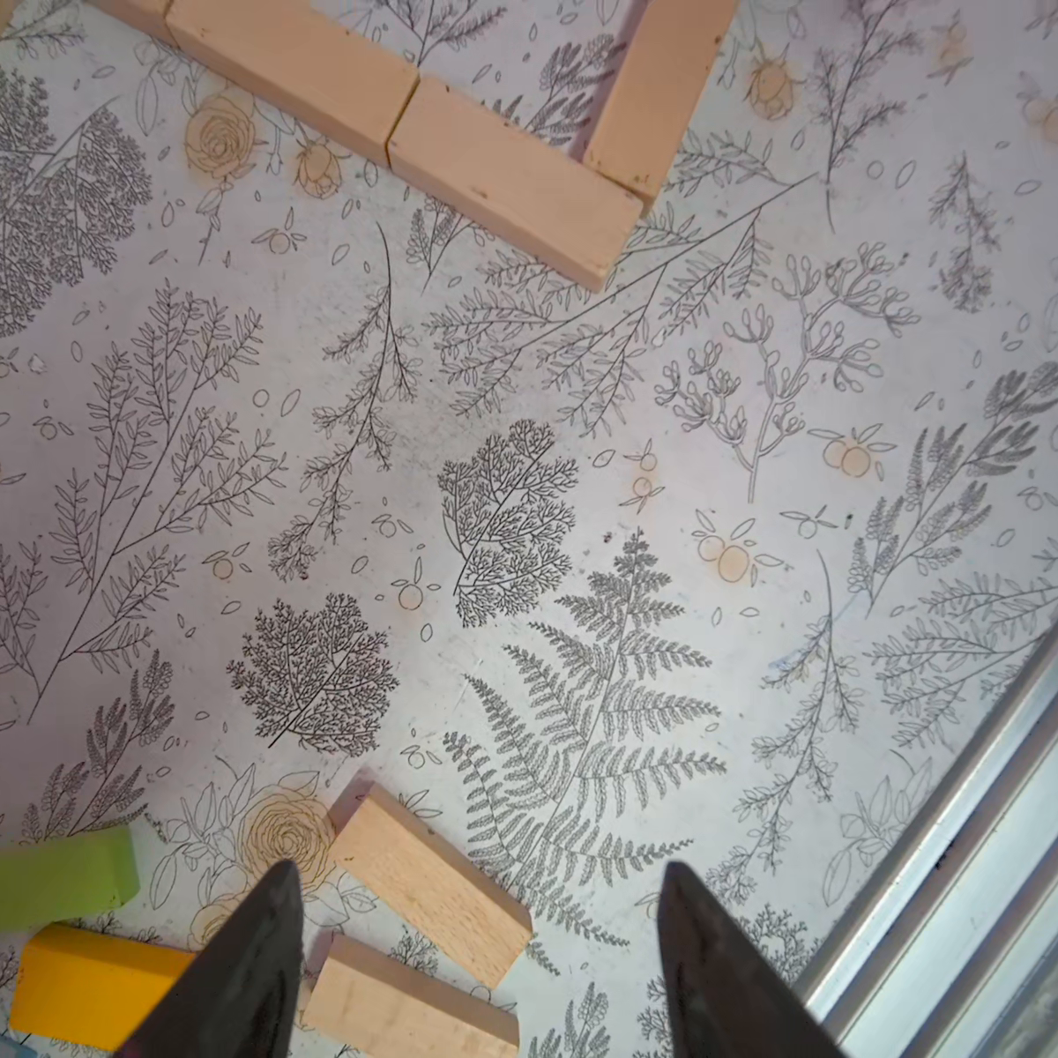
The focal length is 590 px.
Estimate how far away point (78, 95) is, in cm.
22.2
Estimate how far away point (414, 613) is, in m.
0.222
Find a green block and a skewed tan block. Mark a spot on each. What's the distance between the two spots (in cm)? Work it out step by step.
Green block: at (46, 883), depth ≈ 21.3 cm
Skewed tan block: at (387, 846), depth ≈ 20.8 cm
Offset in the image plane ≈ 12.5 cm
Depth offset = 21.3 - 20.8 = 0.5 cm
Total distance = sqrt(offset in the image plane^2 + depth offset^2) = sqrt(12.5^2 + 0.5^2) = 12.5 cm
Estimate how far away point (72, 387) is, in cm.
22.2
